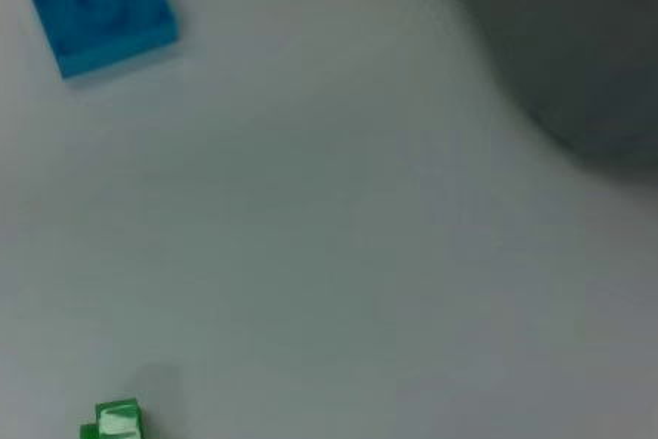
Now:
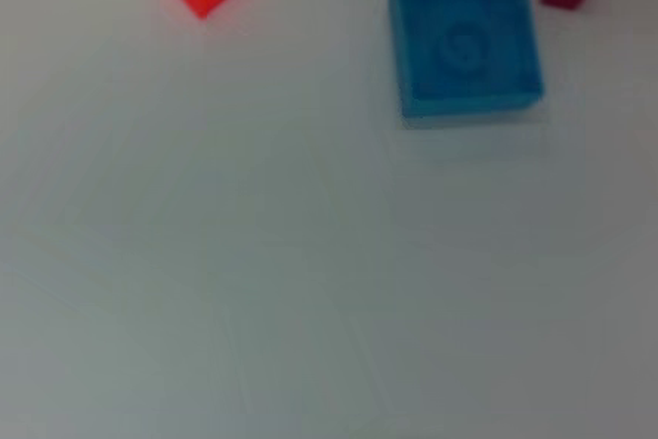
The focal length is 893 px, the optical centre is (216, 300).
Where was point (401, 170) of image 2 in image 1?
[79, 128]
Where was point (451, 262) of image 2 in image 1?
[146, 197]
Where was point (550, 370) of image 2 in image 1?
[261, 268]
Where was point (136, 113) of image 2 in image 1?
out of view
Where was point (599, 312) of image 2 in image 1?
[291, 204]
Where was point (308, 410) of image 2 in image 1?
[44, 370]
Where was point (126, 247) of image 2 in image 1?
out of view
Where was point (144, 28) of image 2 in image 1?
out of view
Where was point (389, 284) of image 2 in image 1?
[94, 233]
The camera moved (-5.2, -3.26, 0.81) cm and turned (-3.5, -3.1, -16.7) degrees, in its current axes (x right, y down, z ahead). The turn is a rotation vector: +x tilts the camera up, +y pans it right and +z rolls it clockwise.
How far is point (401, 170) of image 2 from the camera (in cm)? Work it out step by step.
In image 1: (79, 128)
Lens distortion: small
Without the rotation = (79, 128) rotated by (3.5, 3.1, 16.7) degrees = (189, 47)
Disparity in x = 189 − 401 = -212 px
Pixels from centre = 189 − 216 = -27 px
Depth = (focal length × move right − pixels from centre × move ahead) ÷ disparity = (893 × (-5.2) − (-27) × 0.81) ÷ (-212) = (-4643.6 − (-21.87)) ÷ (-212) = -4621.73 ÷ (-212) = 21.8 cm
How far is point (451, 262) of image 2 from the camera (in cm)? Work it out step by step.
In image 1: (146, 197)
Lens distortion: small
Without the rotation = (146, 197) rotated by (3.5, 3.1, 16.7) degrees = (234, 133)
Disparity in x = 234 − 451 = -217 px
Pixels from centre = 234 − 216 = 18 px
Depth = (focal length × move right − pixels from centre × move ahead) ÷ disparity = (893 × (-5.2) − 18 × 0.81) ÷ (-217) = (-4643.6 − 14.58) ÷ (-217) = -4658.18 ÷ (-217) = 21.5 cm
